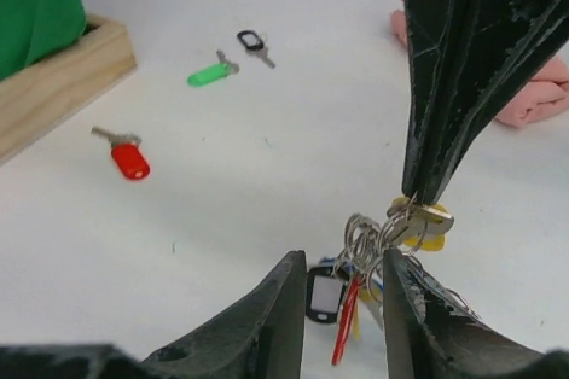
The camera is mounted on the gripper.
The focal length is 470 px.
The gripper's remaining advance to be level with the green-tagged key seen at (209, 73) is 345mm.
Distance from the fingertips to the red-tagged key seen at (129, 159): 318mm.
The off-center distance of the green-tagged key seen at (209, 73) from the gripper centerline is 146mm to the left.
